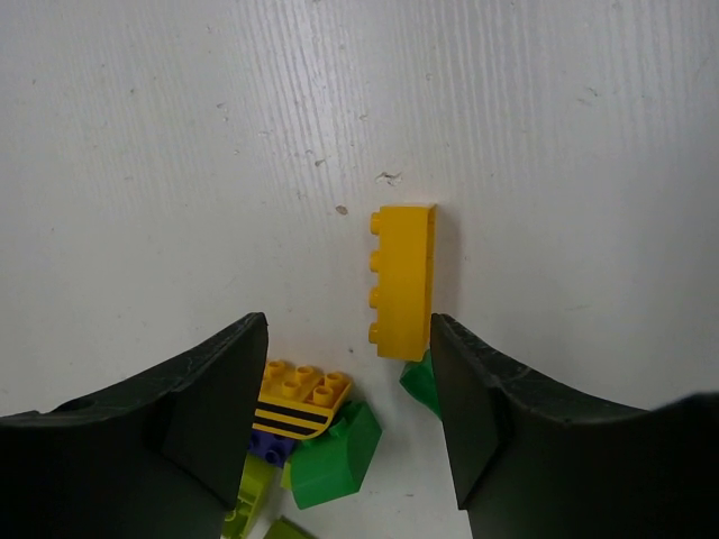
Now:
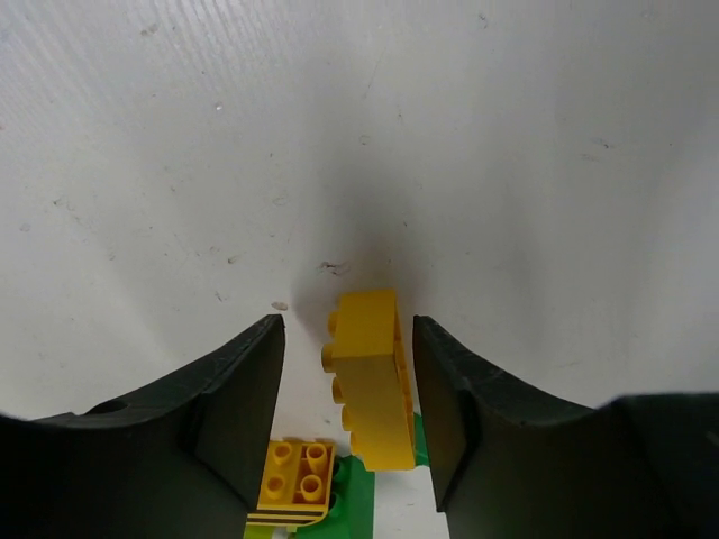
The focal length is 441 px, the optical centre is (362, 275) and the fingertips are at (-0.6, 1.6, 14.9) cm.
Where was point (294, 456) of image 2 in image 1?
[313, 376]
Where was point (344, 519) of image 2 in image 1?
[343, 437]
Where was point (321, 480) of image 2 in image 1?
[333, 391]
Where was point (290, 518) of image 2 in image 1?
[296, 422]
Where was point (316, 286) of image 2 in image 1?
[373, 193]
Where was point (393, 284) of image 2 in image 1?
[432, 198]
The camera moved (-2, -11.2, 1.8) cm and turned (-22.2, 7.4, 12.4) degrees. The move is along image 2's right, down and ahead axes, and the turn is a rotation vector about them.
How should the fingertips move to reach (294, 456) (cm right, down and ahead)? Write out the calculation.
Same point in image 1: (313, 376)
Lens distortion: small
Corrected for the turn = (313, 376) rotated by (22.2, -7.4, -12.4) degrees = (260, 219)
Parallax in y = 219 − 456 = -237 px
Pixels from centre = 219 − 275 = -56 px
Depth = (focal length × move down − pixels from centre × move ahead) / parallax = (441 × (-11.2) − (-56) × 1.8) / (-237) = (-4939.2 − (-100.8)) / (-237) = -4838.4 / (-237) = 20.4 cm
Right of the camera = (x − centre x) × depth / focal length = (294 − 362) × 20.4 / 441 = -3.1 cm
Down from the camera = (y − centre y) × depth / focal length = (456 − 275) × 20.4 / 441 = 8.4 cm
From the fingertips = (right, down, depth) − fingertips = (-3.1, 8.4, 20.4) − (-0.6, 1.6, 14.9) = (-2.5, 6.8, 5.5) cm
If I closed now, would that point be between the fingertips? no
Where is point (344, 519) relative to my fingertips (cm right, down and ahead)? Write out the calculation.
Same point in image 1: (343, 437)
Lens distortion: small
Corrected for the turn = (343, 437) rotated by (22.2, -7.4, -12.4) degrees = (304, 267)
Parallax in y = 267 − 519 = -252 px
Pixels from centre = 267 − 275 = -8 px
Depth = (focal length × move down − pixels from centre × move ahead) / parallax = (441 × (-11.2) − (-8) × 1.8) / (-252) = (-4939.2 − (-14.4)) / (-252) = -4924.8 / (-252) = 19.5 cm
Right of the camera = (x − centre x) × depth / focal length = (344 − 362) × 19.5 / 441 = -0.8 cm
Down from the camera = (y − centre y) × depth / focal length = (519 − 275) × 19.5 / 441 = 10.8 cm
From the fingertips = (right, down, depth) − fingertips = (-0.8, 10.8, 19.5) − (-0.6, 1.6, 14.9) = (-0.2, 9.2, 4.6) cm
If I closed now, would that point be between the fingertips? no
